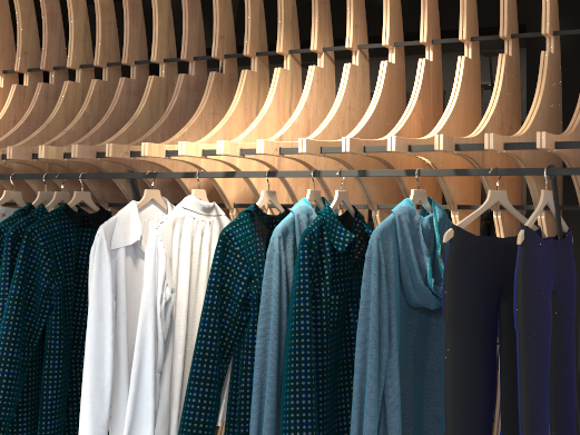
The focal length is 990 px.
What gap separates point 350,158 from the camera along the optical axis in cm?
402

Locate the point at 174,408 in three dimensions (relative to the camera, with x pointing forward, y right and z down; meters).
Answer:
(3.99, -0.45, 0.74)

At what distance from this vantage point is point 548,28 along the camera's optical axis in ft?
13.1

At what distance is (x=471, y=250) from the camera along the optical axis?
3359 millimetres

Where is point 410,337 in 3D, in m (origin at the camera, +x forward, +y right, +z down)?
(3.66, 0.44, 0.44)

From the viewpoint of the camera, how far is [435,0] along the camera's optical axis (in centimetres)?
435

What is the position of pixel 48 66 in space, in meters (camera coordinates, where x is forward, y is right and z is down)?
(5.36, -1.30, -0.82)

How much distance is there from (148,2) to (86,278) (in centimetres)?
351

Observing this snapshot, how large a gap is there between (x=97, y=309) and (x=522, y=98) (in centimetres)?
350

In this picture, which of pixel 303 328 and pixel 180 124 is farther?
pixel 180 124

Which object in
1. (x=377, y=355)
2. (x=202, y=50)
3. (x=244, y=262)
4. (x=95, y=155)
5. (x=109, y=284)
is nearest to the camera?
(x=377, y=355)

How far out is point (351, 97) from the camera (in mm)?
4438

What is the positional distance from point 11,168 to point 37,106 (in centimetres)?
52

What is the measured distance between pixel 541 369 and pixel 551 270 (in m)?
0.34

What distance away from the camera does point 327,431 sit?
3614mm

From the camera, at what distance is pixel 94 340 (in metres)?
3.92

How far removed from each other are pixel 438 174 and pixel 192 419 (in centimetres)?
123

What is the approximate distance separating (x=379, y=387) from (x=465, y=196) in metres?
1.10

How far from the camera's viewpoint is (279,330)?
11.8 feet

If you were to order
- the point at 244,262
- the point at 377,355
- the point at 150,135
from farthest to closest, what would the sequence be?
the point at 150,135, the point at 244,262, the point at 377,355

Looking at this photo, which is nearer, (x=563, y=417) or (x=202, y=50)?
(x=563, y=417)

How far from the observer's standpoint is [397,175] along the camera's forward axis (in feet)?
12.0

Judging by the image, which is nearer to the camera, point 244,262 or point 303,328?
point 303,328
